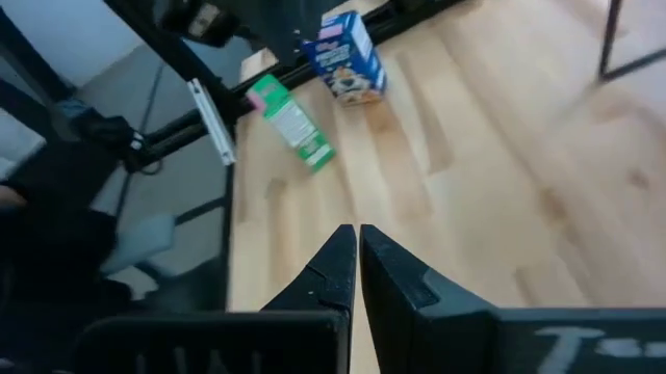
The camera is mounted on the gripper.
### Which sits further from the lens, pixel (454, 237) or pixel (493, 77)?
pixel (493, 77)

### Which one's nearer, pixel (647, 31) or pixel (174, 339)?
pixel (174, 339)

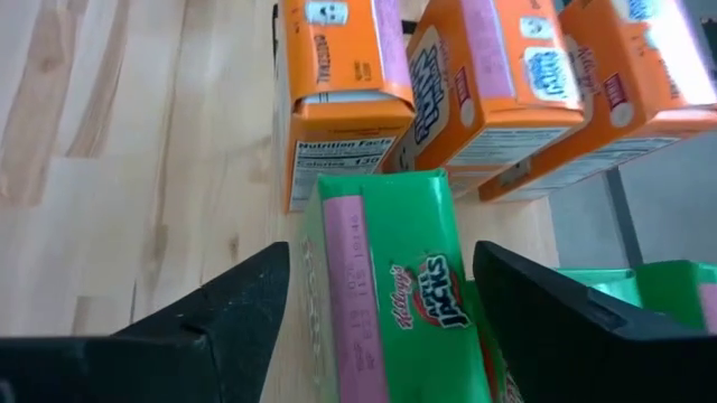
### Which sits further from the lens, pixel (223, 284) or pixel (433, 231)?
pixel (433, 231)

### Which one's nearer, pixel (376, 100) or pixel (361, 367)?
pixel (361, 367)

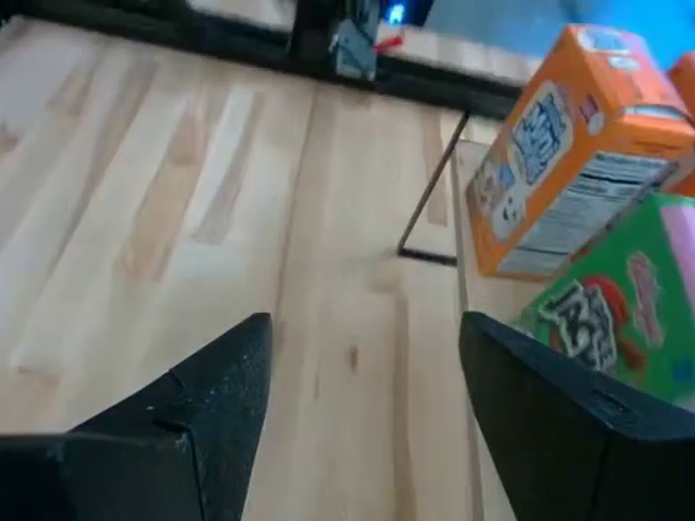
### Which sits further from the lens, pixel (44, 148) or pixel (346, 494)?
pixel (44, 148)

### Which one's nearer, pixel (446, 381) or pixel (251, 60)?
pixel (446, 381)

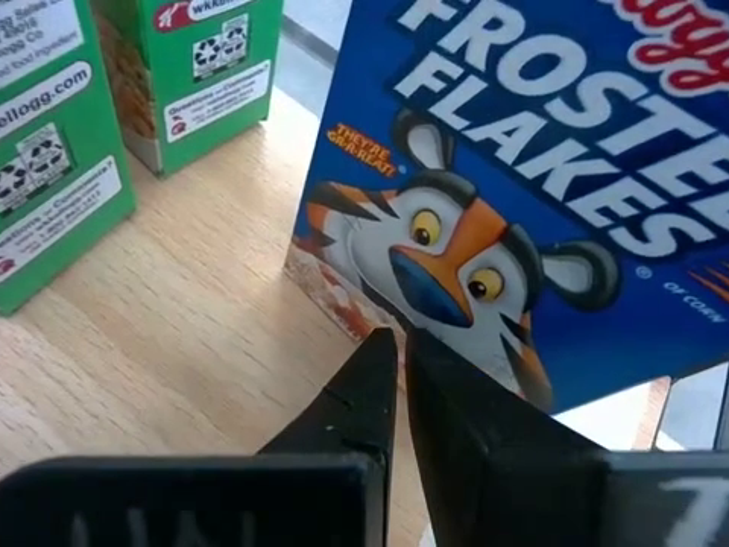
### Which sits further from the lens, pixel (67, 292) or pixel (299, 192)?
pixel (299, 192)

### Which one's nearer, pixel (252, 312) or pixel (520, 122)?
pixel (520, 122)

